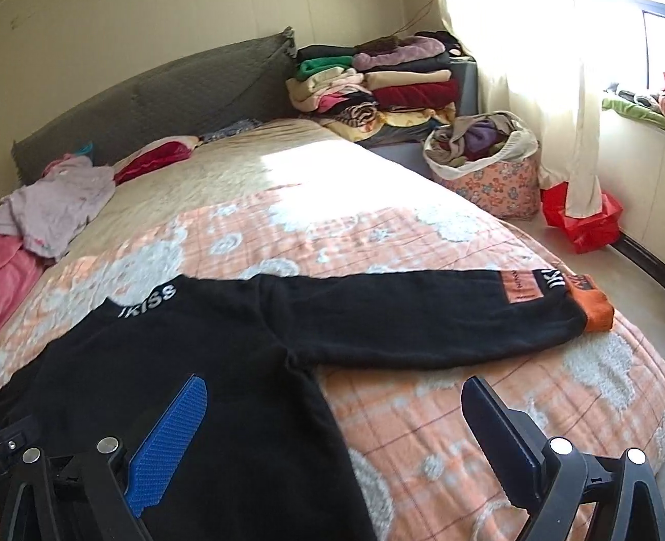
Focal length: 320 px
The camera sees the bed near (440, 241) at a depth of 1.3 feet.
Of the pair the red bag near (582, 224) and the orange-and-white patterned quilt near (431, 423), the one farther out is the red bag.
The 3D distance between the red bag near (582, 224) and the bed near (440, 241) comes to 3.6 feet.
